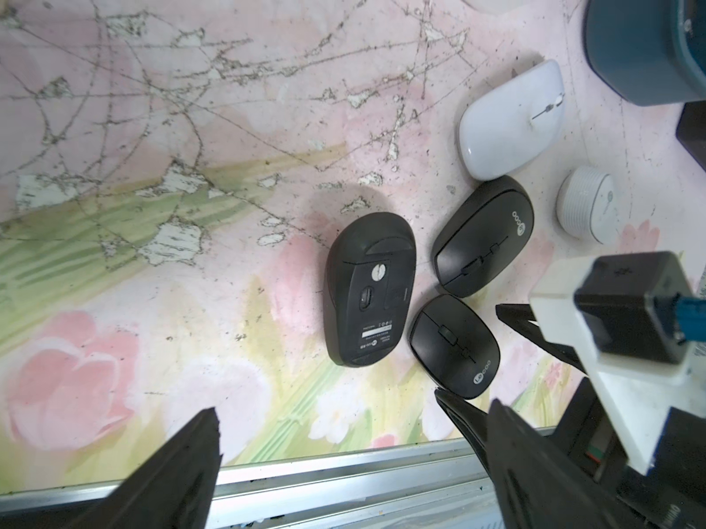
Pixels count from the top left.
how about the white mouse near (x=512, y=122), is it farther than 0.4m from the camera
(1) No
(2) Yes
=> 1
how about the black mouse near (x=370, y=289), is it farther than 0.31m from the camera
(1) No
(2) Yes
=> 1
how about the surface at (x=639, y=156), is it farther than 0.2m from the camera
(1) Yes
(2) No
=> 1
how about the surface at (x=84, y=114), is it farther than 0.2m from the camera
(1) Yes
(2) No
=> 2
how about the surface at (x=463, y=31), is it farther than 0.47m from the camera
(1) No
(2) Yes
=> 1
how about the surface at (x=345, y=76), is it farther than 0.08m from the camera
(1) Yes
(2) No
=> 1
